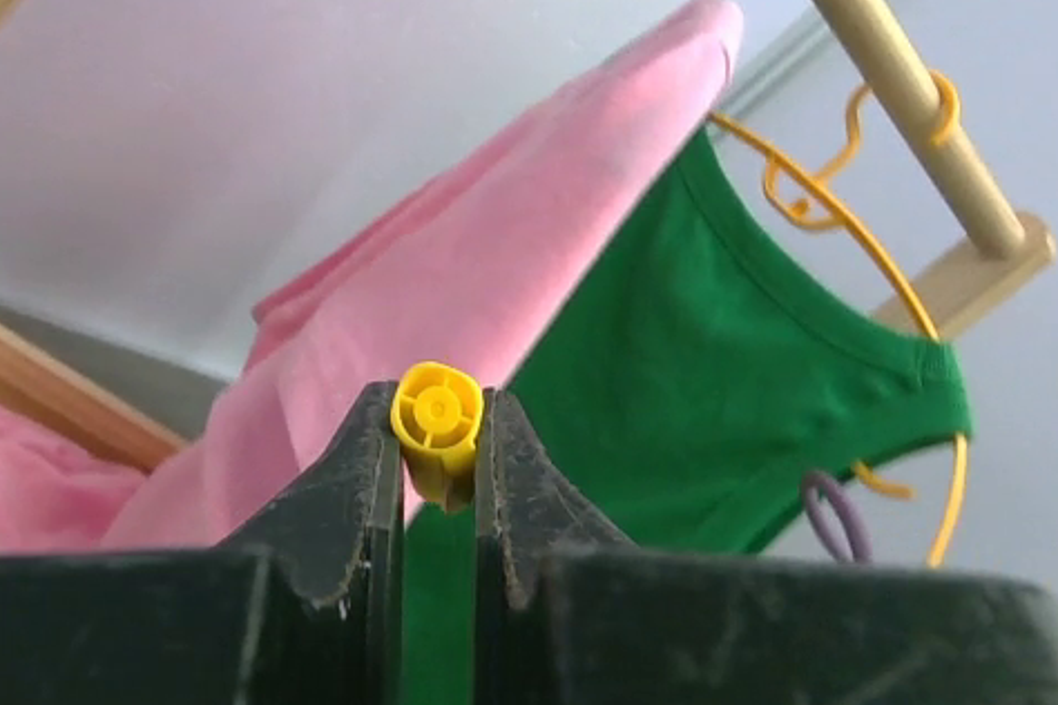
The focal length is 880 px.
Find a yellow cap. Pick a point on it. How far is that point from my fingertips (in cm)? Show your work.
Where the fingertips would meet: pixel (431, 409), depth ≈ 14.9 cm
Yellow cap: pixel (436, 416), depth ≈ 12.1 cm
Forward = object depth − fingertip depth = 12.1 − 14.9 = -2.8 cm
Right of the fingertips ≈ 0.1 cm
Down from the fingertips ≈ -0.2 cm
Total distance = √(forward² + right² + down²) = √((-2.8)² + 0.1² + (-0.2)²) = 2.8 cm
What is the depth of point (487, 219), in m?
0.281
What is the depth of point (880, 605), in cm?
3.4
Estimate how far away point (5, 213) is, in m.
0.650
